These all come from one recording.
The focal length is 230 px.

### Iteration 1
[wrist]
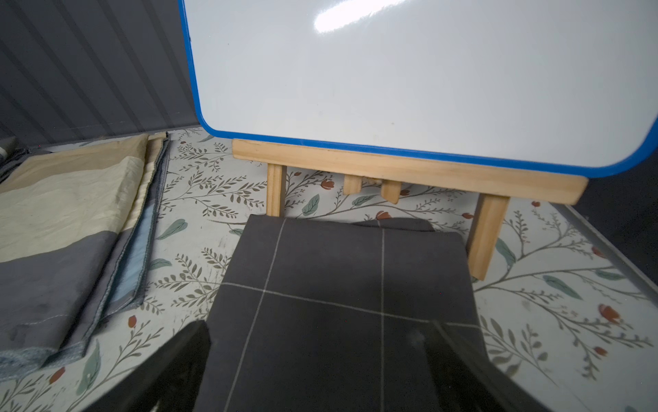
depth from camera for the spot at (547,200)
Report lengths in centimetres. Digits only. 12.8
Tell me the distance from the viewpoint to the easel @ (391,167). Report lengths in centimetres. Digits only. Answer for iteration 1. 15.0

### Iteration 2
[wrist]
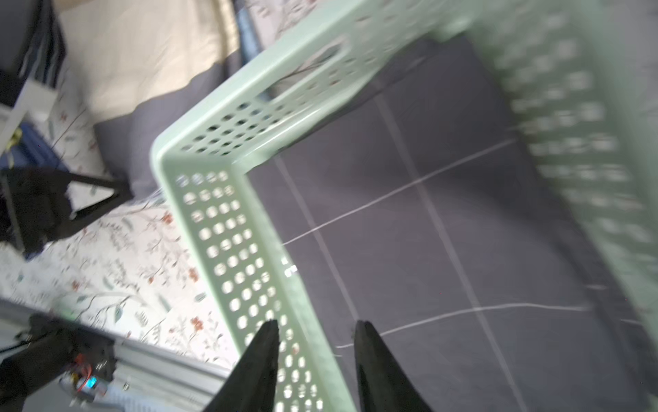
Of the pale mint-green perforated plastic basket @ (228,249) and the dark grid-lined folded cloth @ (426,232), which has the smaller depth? dark grid-lined folded cloth
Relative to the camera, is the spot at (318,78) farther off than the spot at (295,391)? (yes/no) No

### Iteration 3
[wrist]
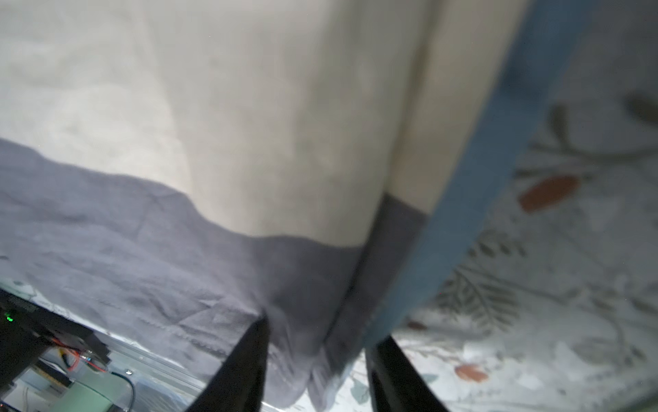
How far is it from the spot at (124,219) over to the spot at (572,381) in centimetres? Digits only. 16.0

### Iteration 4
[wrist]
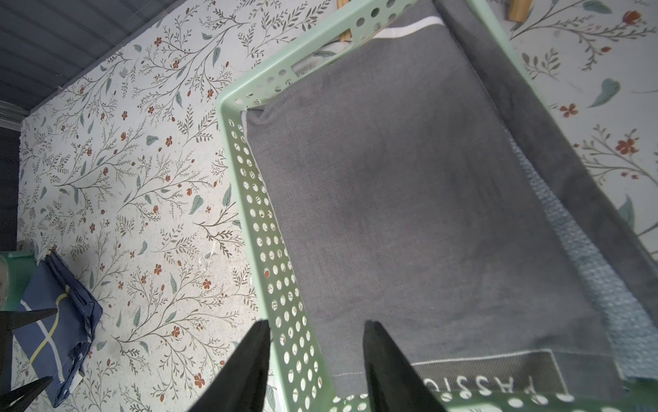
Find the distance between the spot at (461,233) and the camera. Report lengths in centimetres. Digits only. 16.6
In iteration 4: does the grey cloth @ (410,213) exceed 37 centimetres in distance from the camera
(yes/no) No

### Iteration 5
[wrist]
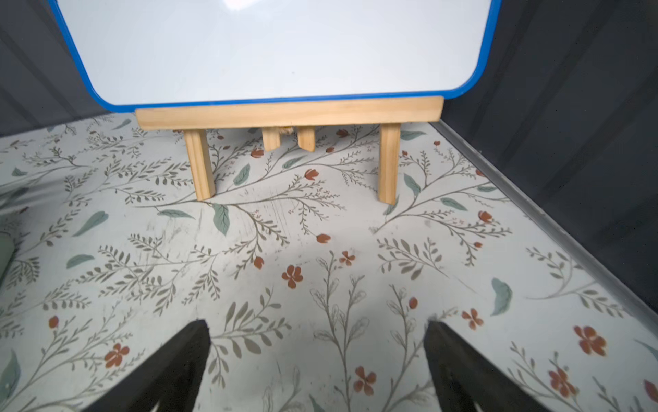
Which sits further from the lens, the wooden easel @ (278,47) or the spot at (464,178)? spot at (464,178)
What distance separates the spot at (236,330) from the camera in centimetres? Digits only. 16.2

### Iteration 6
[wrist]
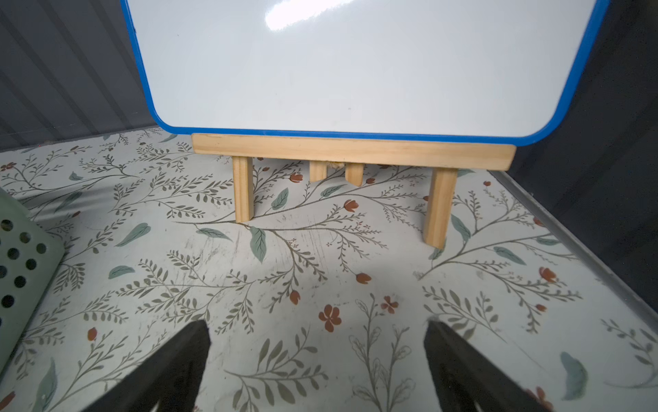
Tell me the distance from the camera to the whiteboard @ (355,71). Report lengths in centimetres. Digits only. 13.8
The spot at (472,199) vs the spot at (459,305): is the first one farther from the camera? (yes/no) Yes
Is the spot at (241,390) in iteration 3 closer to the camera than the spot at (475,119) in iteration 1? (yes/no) Yes
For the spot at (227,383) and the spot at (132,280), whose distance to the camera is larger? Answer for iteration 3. spot at (132,280)
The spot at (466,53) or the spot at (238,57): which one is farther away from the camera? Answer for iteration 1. spot at (238,57)
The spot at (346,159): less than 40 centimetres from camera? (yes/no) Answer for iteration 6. Yes
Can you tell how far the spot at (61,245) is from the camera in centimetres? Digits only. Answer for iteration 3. 9.4
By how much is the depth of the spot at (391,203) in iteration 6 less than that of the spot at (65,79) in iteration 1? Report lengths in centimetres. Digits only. 10.9
